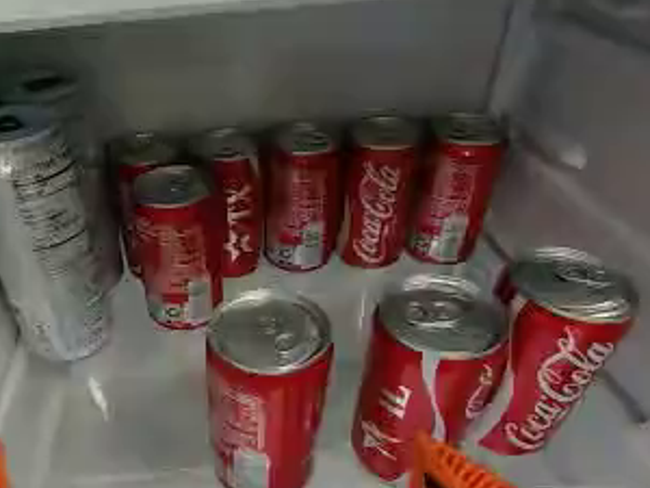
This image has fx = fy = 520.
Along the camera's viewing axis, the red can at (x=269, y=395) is 208 millimeters out.
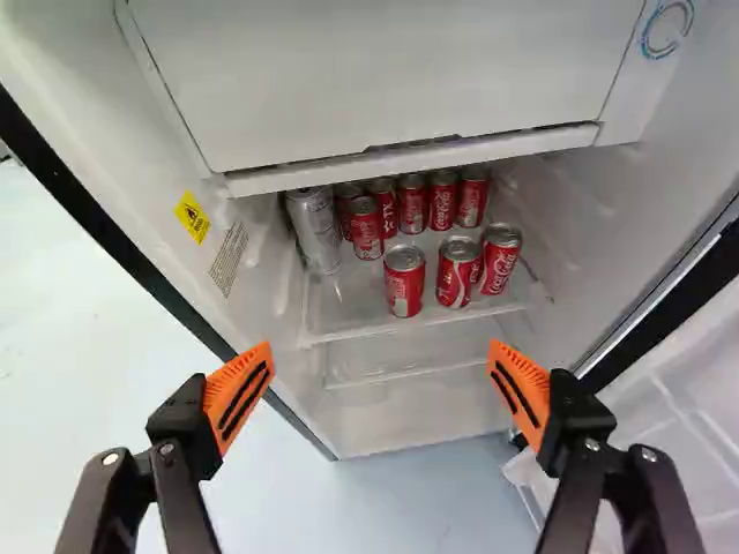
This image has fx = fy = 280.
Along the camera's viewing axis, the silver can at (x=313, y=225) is 420 millimeters out.
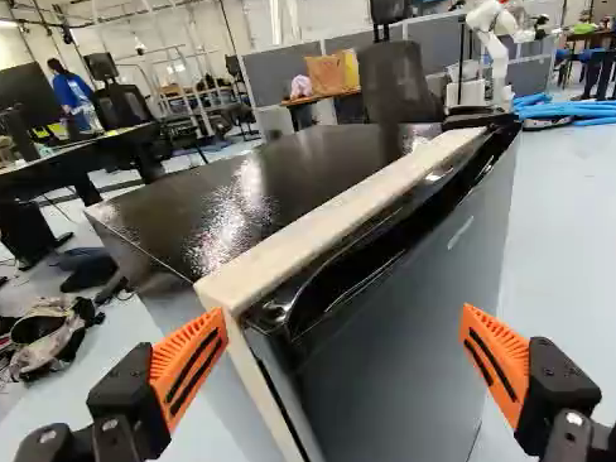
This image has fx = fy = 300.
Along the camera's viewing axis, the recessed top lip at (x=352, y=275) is 203 millimeters out.
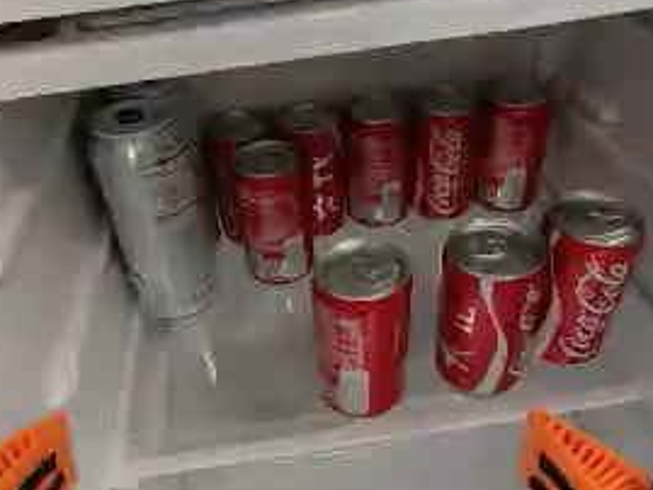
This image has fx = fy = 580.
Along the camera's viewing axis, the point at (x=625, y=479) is 140 millimeters out.
